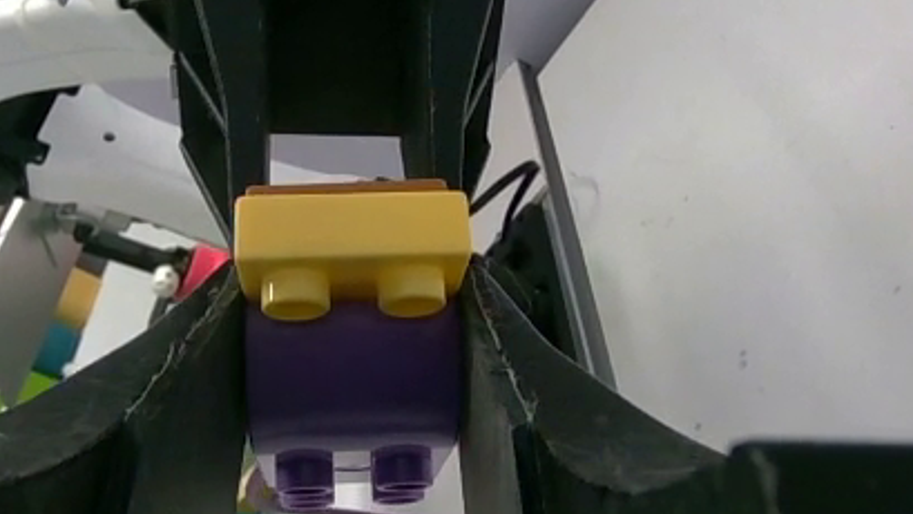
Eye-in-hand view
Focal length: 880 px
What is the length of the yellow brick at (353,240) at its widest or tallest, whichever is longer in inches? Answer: Approximately 1.2 inches
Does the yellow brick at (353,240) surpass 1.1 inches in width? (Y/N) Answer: N
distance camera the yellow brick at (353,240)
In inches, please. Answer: Approximately 4.6 inches
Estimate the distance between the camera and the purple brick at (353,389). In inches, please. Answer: Approximately 4.8 inches
